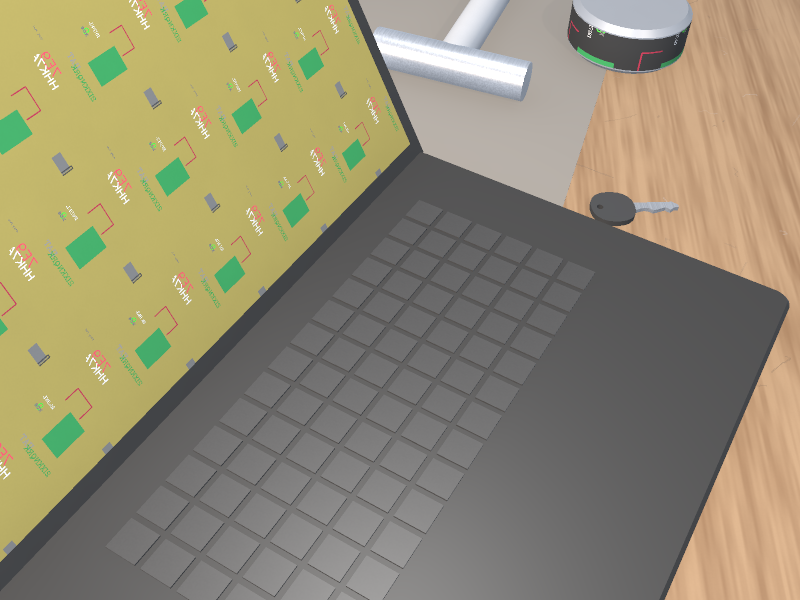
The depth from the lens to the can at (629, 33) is 65.1 centimeters.
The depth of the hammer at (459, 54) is 64.0 centimeters.
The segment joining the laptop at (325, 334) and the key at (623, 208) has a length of 20.7 centimeters.
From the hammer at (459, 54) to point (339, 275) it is 21.2 centimeters.
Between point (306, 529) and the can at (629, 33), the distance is 42.2 centimeters.
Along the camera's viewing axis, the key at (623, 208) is 57.0 centimeters out.
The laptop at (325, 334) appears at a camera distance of 48.1 centimeters.
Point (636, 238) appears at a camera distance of 53.9 centimeters.
